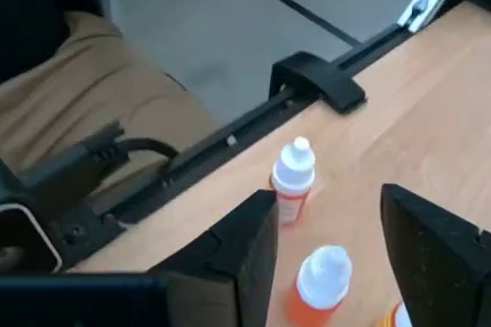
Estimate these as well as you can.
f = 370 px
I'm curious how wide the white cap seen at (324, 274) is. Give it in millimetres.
approx. 18mm
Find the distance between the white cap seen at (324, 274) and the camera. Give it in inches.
approx. 5in
